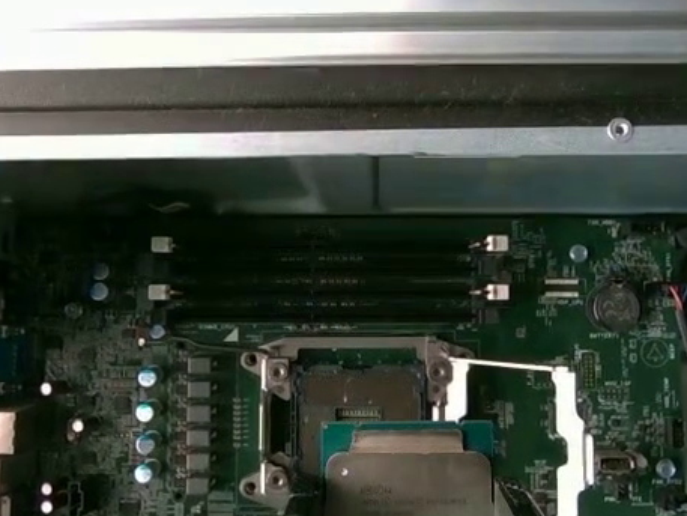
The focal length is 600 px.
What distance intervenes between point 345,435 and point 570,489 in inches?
3.99

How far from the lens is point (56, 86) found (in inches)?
4.90

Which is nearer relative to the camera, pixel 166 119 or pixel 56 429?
pixel 166 119

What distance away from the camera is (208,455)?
0.848 feet

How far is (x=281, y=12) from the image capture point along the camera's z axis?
11.76 inches

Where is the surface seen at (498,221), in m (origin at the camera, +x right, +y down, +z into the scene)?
(0.070, -0.016, 0.265)

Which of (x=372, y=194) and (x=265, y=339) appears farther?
(x=265, y=339)

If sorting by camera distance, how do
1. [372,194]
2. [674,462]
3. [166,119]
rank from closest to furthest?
[166,119]
[372,194]
[674,462]

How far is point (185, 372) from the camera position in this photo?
0.268m

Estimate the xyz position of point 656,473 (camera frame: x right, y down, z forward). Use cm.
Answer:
(13.7, 9.4, 25.4)

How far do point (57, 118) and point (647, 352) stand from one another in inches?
9.70

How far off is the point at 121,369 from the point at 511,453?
178 mm

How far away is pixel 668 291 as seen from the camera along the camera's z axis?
0.824ft

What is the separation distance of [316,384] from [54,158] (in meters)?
0.165

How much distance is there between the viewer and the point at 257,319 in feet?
0.879

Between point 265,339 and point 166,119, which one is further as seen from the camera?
point 265,339

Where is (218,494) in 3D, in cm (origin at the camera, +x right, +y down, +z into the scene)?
(-5.5, 10.4, 26.3)

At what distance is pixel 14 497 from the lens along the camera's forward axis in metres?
0.256

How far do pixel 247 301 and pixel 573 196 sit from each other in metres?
0.145

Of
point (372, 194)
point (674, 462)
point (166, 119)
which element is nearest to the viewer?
point (166, 119)

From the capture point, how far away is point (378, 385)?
10.29 inches

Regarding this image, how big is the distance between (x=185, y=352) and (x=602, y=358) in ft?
0.608

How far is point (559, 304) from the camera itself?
0.262 metres
